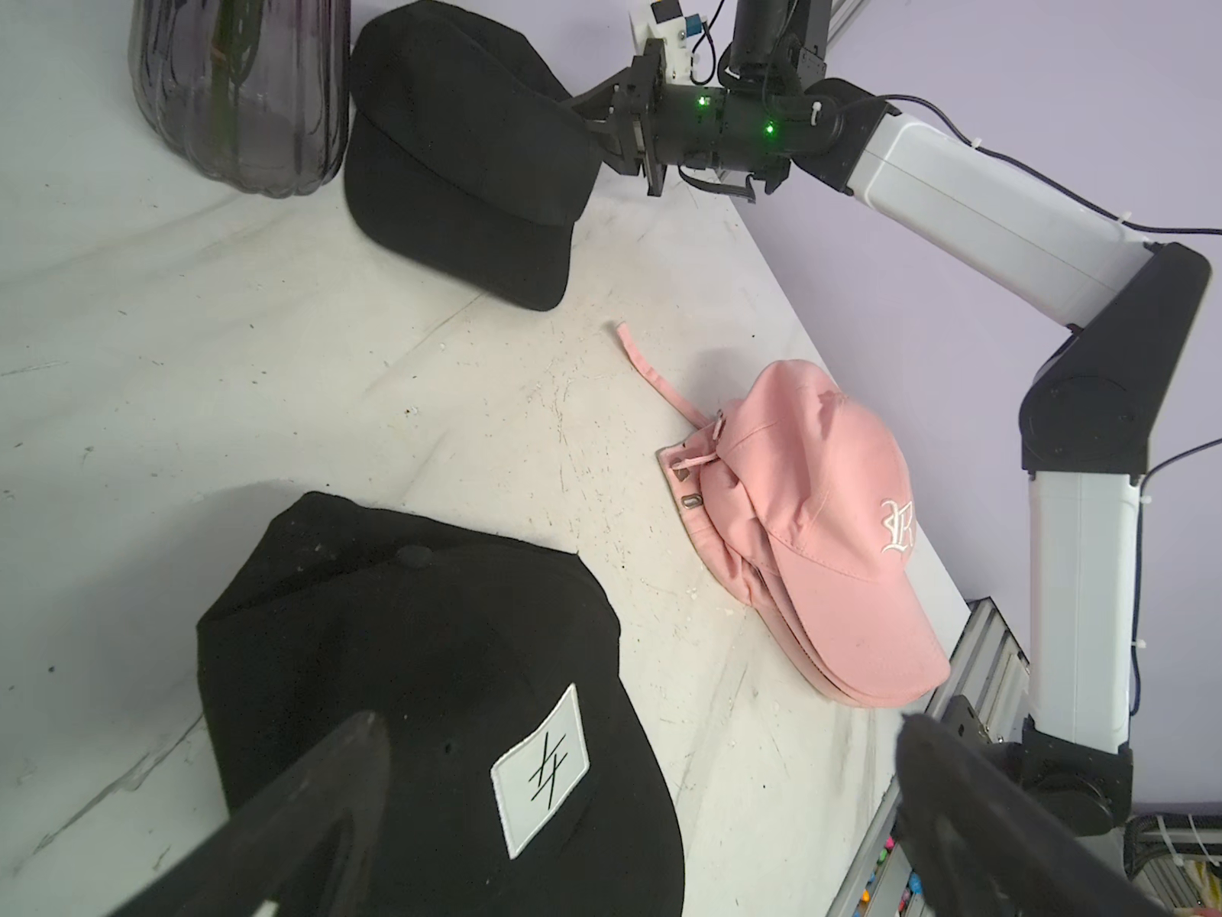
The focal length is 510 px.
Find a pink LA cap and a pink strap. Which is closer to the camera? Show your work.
Pink LA cap: at (798, 482), depth ≈ 40.5 cm
Pink strap: at (666, 390), depth ≈ 48.0 cm
Depths: 40.5 < 48.0
Closer to the camera: pink LA cap
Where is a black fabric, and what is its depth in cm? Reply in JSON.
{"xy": [416, 619], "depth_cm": 20.5}
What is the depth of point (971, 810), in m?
0.075
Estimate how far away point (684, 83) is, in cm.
42.8
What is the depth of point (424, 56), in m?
0.365
